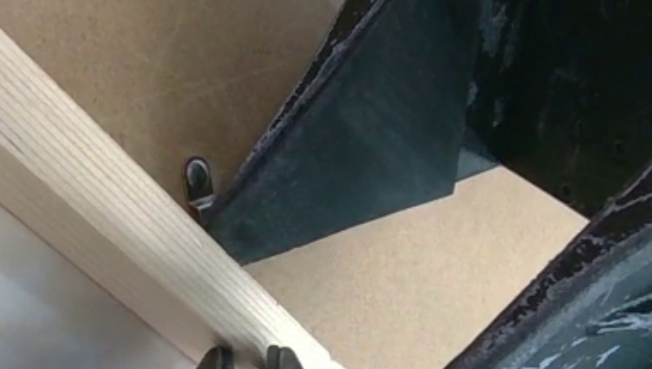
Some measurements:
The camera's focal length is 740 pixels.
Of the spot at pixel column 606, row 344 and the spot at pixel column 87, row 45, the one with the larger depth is the spot at pixel column 87, row 45.
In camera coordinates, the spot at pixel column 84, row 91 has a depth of 13.9 centimetres.
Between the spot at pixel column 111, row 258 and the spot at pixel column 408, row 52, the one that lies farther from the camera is the spot at pixel column 408, row 52.
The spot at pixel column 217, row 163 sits 16.2 centimetres from the camera.
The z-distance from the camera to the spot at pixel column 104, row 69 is 14.3 centimetres.
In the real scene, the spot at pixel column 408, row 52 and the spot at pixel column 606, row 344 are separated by 7.0 centimetres, point to point.
